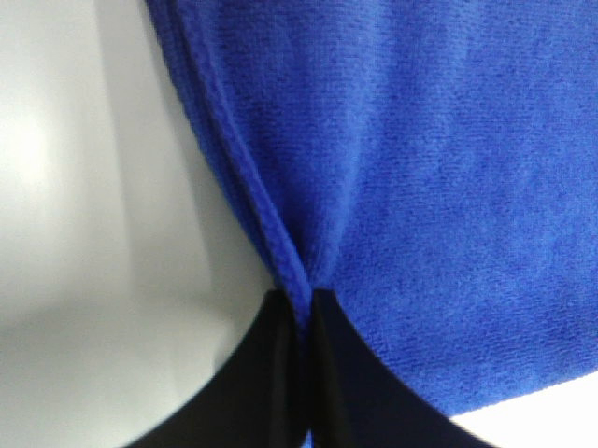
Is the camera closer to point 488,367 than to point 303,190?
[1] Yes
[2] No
2
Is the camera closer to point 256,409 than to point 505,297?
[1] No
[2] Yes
2
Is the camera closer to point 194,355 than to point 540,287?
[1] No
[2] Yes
2
